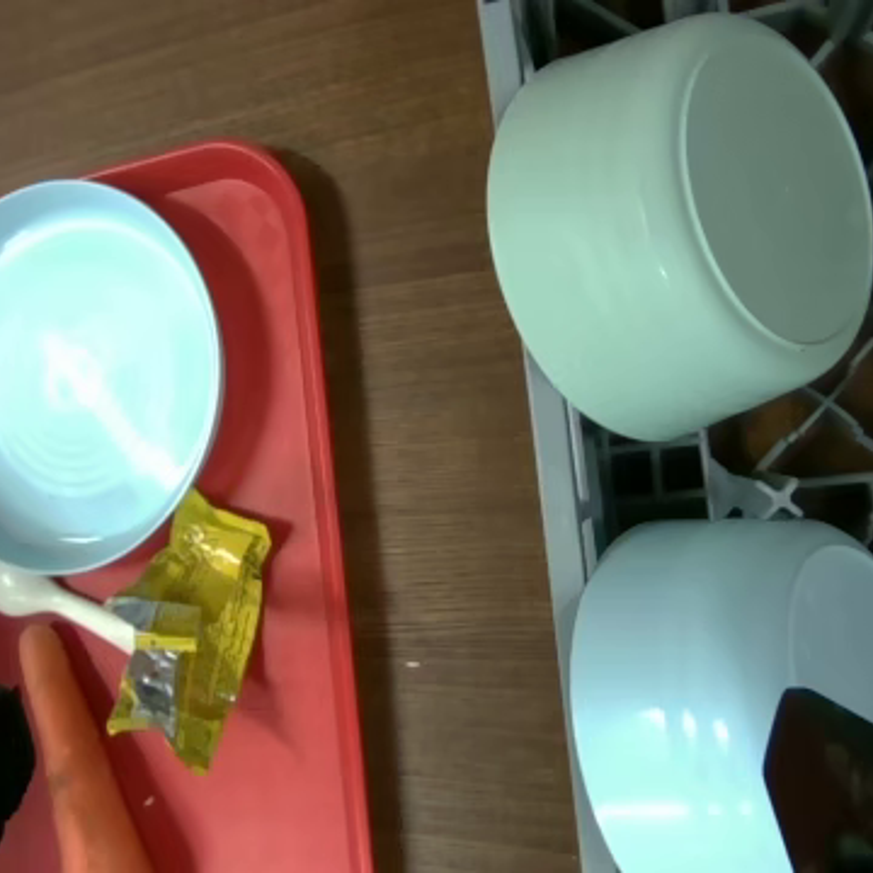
Operator: How far apart are the jaw tips and the white spoon, in centimeters?
Robot: About 34.2 centimeters.
Operator: Advance the TCP 34 centimeters along its approach direction: would it remain short of the red tray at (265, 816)?
Robot: No
Operator: Relative to the gripper's current aim, how far over and up or down is the red tray, in centimeters?
Robot: Correction is 5.6 centimeters to the left and 22.7 centimeters down.
Operator: Camera distance of the light blue plate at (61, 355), in centimeters?
Robot: I'd estimate 38.5 centimeters.
